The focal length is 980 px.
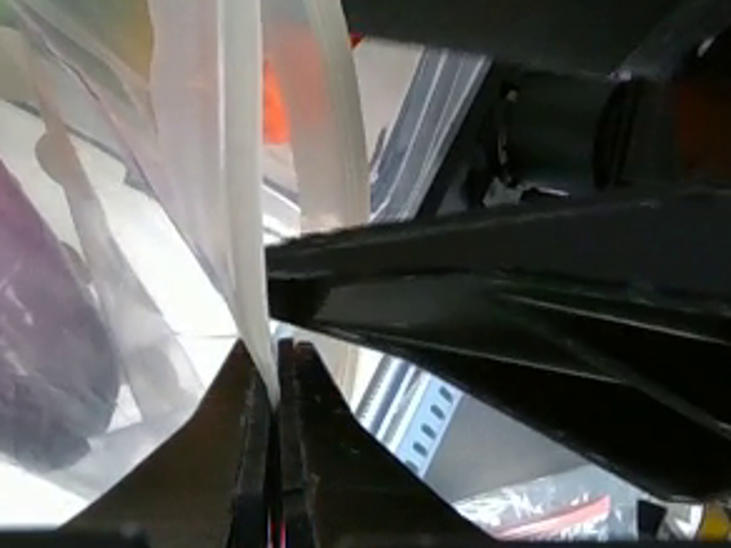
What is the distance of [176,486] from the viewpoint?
88 mm

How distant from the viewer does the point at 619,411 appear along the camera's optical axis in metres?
0.147

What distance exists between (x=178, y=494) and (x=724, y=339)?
78 mm

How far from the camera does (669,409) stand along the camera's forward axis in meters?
0.144

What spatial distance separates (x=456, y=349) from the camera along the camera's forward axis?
5.58 inches

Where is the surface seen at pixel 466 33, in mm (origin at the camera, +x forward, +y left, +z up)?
(157, -16, 39)

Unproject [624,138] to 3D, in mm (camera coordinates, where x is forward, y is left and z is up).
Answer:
(479, -124, 66)

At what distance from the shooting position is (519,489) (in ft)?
2.156

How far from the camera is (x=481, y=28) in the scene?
15.6cm

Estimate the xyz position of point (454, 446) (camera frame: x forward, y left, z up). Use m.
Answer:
(0.578, -0.050, -0.100)

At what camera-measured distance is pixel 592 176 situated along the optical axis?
1.616 feet

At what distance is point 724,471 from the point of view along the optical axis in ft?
0.465

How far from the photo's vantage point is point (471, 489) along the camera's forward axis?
0.607 metres
